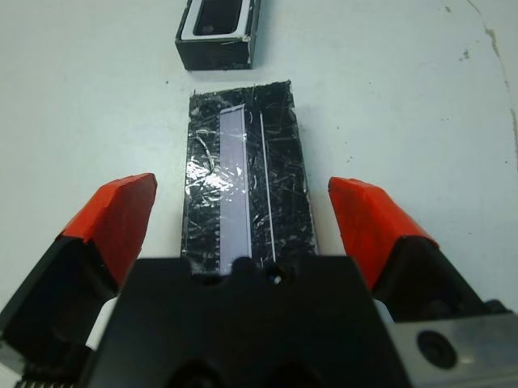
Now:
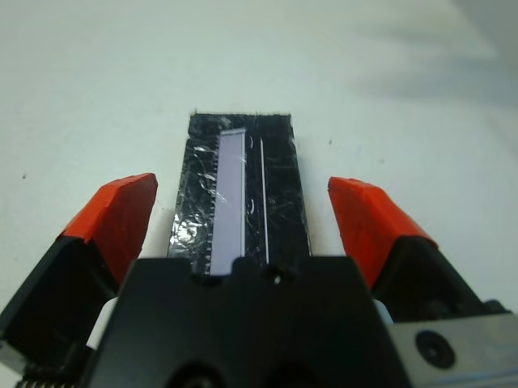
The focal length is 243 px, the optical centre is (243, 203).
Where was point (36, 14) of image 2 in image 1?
out of view
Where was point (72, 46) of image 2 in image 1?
out of view
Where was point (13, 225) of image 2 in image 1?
[102, 20]
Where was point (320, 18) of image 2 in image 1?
out of view
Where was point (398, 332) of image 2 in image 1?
on the gripper
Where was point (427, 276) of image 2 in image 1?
on the gripper
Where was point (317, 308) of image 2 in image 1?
on the gripper
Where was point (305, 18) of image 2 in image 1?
out of view
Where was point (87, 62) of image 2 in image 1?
out of view
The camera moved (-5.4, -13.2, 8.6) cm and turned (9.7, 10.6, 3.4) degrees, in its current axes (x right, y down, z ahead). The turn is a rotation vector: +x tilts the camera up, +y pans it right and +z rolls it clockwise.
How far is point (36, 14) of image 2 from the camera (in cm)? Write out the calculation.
In image 1: out of view, so can't triangulate
Depth ≈ 26.2 cm
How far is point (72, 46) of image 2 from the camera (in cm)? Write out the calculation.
In image 1: out of view, so can't triangulate
Depth ≈ 22.2 cm
